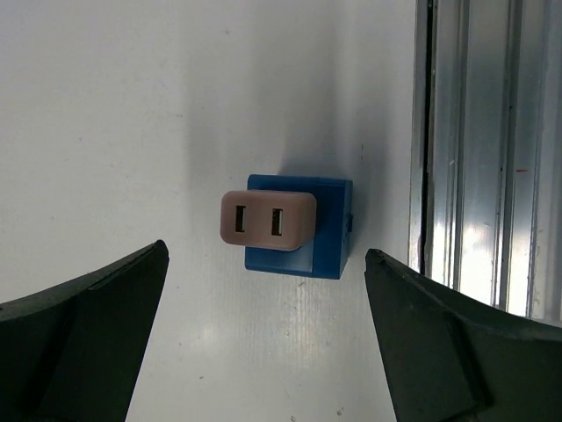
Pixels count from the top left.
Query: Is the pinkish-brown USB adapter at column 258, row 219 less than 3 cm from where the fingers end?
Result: Yes
